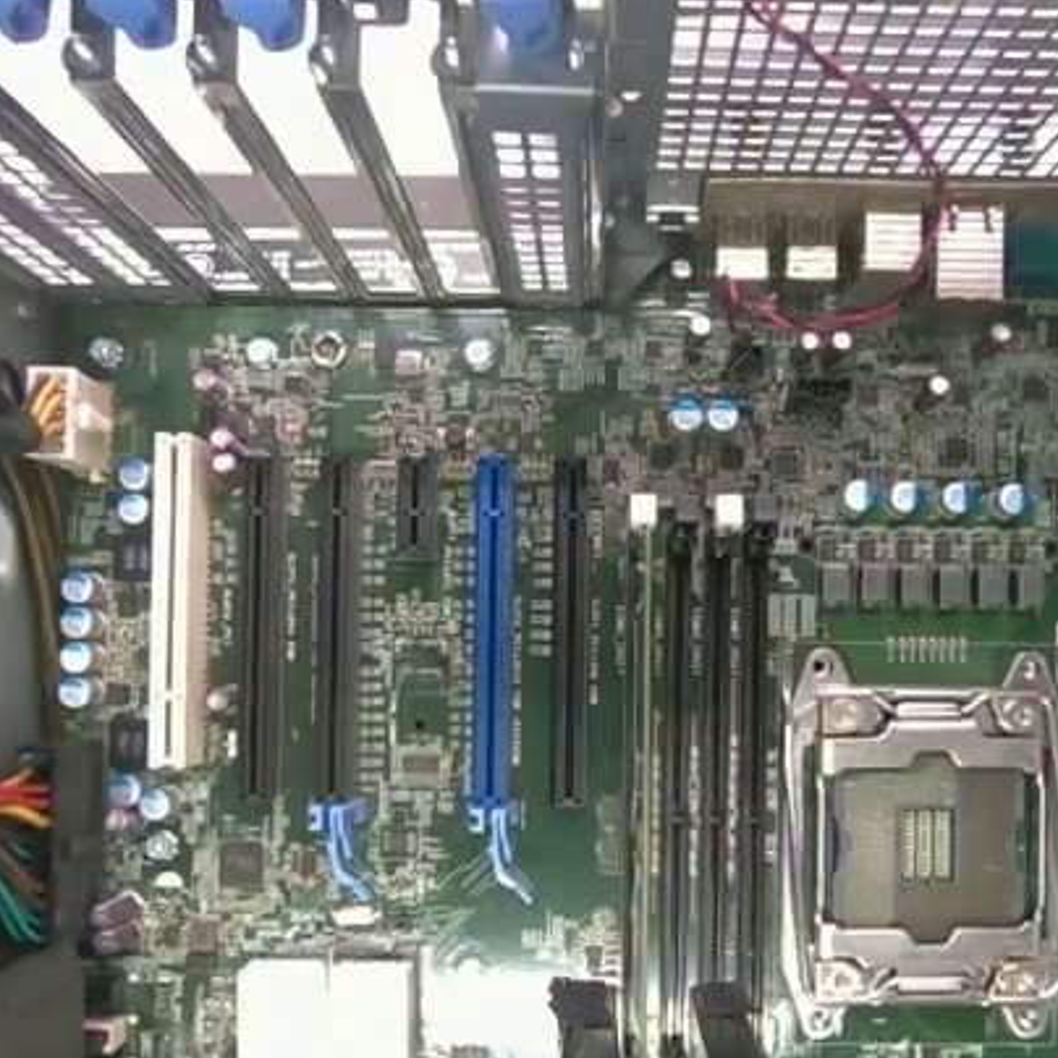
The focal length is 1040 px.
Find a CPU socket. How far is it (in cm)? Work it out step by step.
Position in the image: (928, 857)
Edges: (929, 688), (933, 1002)
Size in the image = sqrt((933 - 929)^2 + (1002 - 688)^2) = 314 px
True size: about 8.3 cm
Depth = focal length * true size / size in the image = 1040 * 8.3 / 314 = 27.5 cm
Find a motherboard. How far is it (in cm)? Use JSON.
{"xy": [653, 648], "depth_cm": 27.6}
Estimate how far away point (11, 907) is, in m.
0.24
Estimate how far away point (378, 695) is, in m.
0.28
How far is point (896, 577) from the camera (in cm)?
27.7
